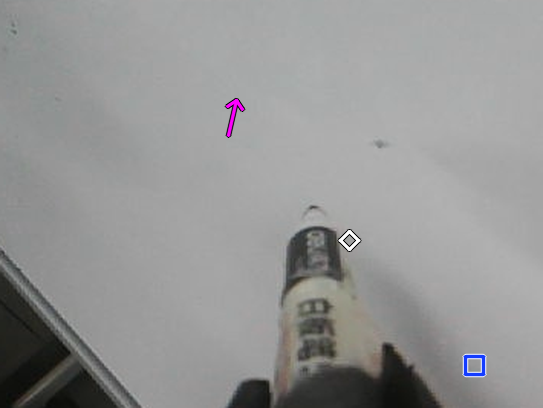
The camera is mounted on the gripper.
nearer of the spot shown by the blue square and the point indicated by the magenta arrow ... The spot shown by the blue square.
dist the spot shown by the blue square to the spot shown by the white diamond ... 7.1 centimeters.
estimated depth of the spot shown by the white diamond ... 30.8 centimeters.
